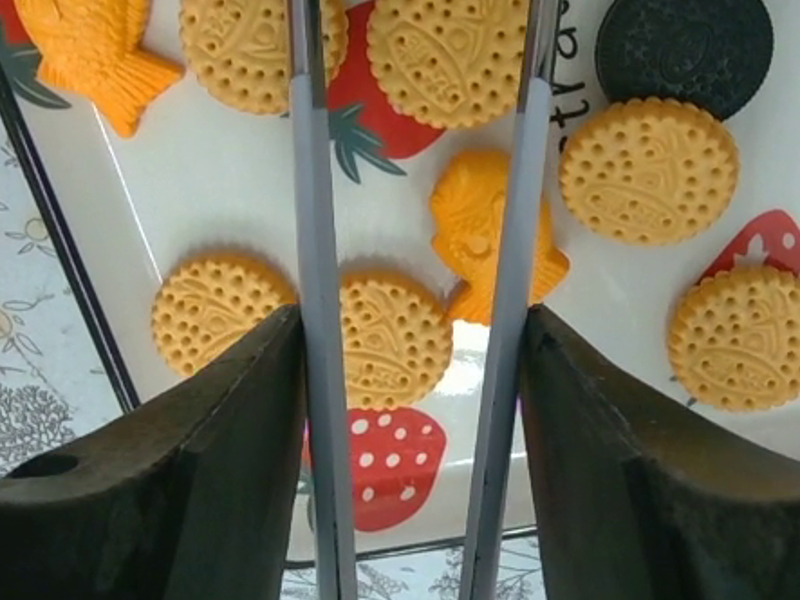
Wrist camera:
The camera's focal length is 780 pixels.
<question>Is nudging the round biscuit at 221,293 to the right in the camera frame the way to close the gap between it and the gripper?</question>
<answer>yes</answer>
<question>To crop the round biscuit out of this picture while leaving the orange swirl cookie at 651,154 in, which edge, left or right, should the crop come from?</question>
<answer>left</answer>
<question>When a scanner sweeps this picture from top to bottom, does it reach the orange swirl cookie at 651,154 later than the round biscuit?</question>
<answer>no</answer>
<question>Would the orange swirl cookie at 651,154 have to move leftward in the picture to reach its centre?</question>
<answer>yes</answer>
<question>Dragging the round golden cookie at 746,335 to the left in the image: toward the centre or away from the centre?</question>
<answer>toward the centre</answer>
<question>For a narrow frame that holds only half the photo, right or left, which half should go in so the round golden cookie at 746,335 is excluded?</question>
<answer>left</answer>
